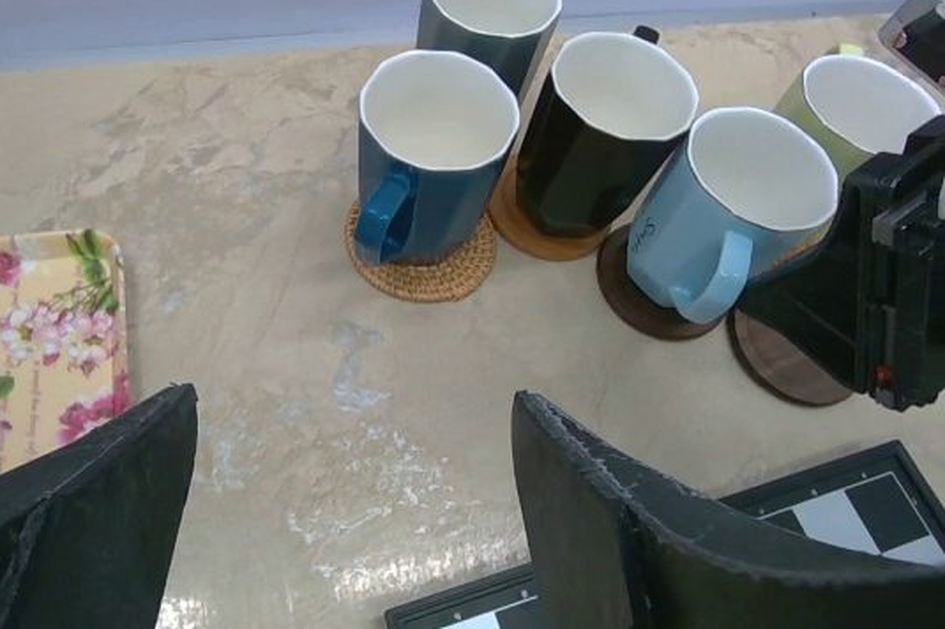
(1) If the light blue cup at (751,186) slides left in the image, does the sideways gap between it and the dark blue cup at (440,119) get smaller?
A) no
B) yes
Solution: B)
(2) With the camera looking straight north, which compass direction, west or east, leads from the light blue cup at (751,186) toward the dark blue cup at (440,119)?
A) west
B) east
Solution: A)
